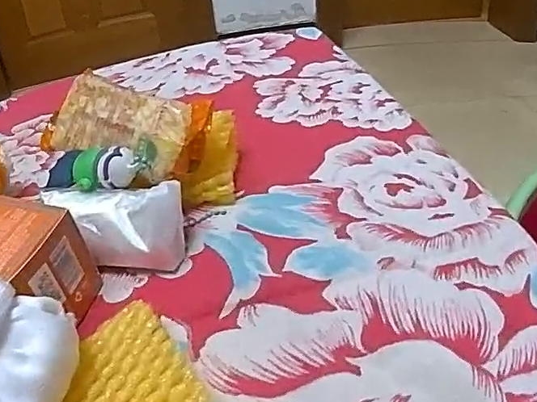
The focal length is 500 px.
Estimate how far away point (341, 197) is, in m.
0.24
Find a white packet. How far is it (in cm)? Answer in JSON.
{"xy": [131, 228], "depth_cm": 20.0}
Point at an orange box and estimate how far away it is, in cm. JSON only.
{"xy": [27, 243], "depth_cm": 16.7}
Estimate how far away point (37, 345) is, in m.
0.14
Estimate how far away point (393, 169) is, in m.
0.26
